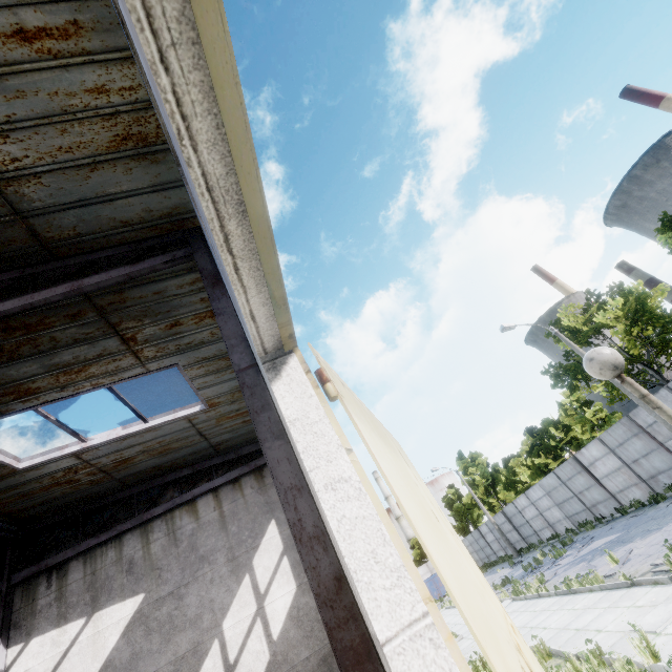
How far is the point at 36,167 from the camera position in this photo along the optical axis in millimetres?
4129

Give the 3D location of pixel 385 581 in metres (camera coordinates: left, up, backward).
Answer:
(-0.19, -0.93, -1.28)

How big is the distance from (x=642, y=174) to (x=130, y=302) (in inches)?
4142

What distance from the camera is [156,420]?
8.56 m

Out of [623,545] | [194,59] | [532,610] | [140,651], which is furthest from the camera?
[623,545]

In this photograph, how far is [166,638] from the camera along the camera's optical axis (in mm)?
8172

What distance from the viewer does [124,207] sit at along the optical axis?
188 inches

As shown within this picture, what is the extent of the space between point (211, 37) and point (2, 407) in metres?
8.62

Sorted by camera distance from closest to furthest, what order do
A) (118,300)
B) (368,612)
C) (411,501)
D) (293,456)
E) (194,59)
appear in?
(194,59) → (368,612) → (411,501) → (293,456) → (118,300)

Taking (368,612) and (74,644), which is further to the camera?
(74,644)

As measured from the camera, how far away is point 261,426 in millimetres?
3100

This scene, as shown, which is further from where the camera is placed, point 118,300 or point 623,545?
point 623,545

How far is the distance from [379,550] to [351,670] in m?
1.37

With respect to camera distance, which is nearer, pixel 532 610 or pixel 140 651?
pixel 140 651

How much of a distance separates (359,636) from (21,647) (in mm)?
11417

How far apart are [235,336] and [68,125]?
320 centimetres

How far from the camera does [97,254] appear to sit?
5.00m

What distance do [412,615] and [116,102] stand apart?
17.9ft

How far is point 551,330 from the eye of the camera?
61.3ft

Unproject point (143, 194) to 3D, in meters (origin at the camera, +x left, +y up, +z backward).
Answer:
(2.72, 1.99, -4.75)

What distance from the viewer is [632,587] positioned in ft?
30.0

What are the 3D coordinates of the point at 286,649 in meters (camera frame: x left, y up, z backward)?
(1.18, -7.42, -7.95)

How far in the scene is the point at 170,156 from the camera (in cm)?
454
